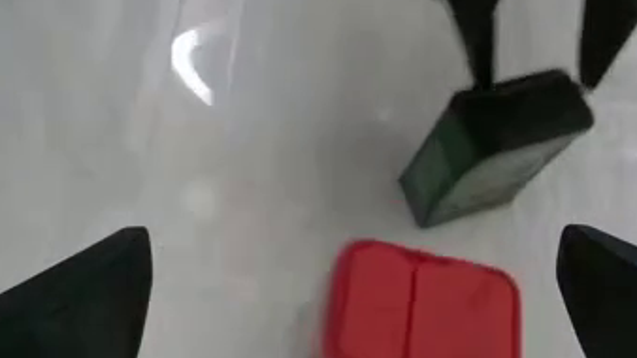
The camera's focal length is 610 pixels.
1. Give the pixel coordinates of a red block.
(409, 328)
